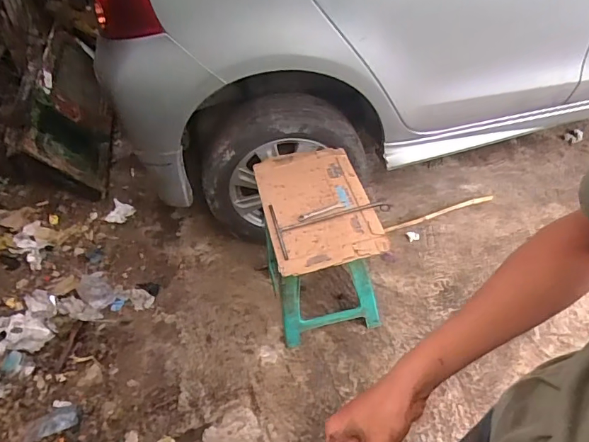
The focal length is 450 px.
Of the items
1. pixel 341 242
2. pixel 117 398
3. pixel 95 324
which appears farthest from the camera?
pixel 95 324

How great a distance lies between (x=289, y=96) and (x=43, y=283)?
42.26 inches

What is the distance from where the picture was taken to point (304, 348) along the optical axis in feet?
4.805

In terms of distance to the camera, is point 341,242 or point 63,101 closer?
point 341,242

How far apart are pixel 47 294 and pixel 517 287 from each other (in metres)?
1.582

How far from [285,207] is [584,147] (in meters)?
1.498

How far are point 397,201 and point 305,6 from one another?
35.99 inches

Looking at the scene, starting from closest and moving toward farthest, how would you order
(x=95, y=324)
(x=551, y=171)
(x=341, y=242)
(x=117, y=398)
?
1. (x=341, y=242)
2. (x=117, y=398)
3. (x=95, y=324)
4. (x=551, y=171)

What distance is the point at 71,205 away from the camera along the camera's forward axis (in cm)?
182.9

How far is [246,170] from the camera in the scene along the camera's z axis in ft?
4.816

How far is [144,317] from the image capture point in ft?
5.052

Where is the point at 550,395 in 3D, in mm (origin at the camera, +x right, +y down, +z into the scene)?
(237, 161, 401)

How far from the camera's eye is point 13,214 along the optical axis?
68.31 inches

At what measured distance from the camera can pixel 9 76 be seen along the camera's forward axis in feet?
6.224

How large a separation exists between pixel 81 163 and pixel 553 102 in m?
1.738

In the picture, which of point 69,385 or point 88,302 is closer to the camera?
point 69,385

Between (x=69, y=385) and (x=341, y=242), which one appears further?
(x=69, y=385)

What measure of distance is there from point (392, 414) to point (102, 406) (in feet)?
4.012

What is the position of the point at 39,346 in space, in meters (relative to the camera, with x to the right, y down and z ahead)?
(-0.796, 0.392, 1.454)

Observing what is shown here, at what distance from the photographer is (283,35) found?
118.2 cm

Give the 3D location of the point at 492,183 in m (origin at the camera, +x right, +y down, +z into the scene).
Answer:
(0.836, -0.157, 1.845)

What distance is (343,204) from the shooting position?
122.9 cm

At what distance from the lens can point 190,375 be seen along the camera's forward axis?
1414mm
